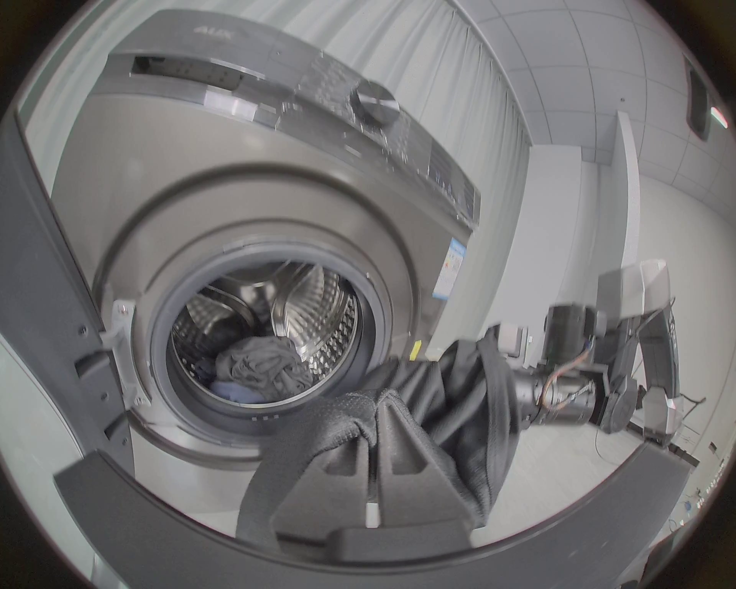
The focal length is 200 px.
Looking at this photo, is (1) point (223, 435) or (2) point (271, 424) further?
(2) point (271, 424)

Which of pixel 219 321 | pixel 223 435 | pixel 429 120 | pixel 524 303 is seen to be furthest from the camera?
pixel 524 303

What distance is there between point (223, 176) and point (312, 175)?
0.09 m

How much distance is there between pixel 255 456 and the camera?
24.6cm

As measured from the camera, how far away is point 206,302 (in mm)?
394

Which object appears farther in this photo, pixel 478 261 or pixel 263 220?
pixel 478 261

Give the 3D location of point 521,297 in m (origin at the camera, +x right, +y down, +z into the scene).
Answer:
(1.775, 0.044, 1.941)

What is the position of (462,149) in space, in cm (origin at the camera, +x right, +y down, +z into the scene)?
(62.9, -95.8, 106.1)

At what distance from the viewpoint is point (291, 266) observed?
0.48 meters

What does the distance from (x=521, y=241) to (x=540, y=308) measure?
81.8 cm

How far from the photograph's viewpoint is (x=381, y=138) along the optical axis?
7.53 inches

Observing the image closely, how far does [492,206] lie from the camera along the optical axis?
4.948 ft

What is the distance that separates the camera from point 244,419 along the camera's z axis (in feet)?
0.88

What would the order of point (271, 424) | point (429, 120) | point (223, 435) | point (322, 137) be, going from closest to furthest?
1. point (322, 137)
2. point (223, 435)
3. point (271, 424)
4. point (429, 120)

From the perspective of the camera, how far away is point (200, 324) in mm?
395

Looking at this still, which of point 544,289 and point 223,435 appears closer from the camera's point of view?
point 223,435

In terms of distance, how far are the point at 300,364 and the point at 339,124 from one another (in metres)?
0.42

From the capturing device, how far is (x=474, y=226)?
0.35 meters

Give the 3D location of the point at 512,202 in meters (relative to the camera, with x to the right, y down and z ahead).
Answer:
(1.600, -1.007, 1.771)

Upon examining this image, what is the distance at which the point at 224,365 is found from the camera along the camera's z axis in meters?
0.33

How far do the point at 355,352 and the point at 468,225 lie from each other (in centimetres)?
32.3

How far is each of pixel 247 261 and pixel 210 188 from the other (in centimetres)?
7.7

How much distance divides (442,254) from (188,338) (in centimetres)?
60.3
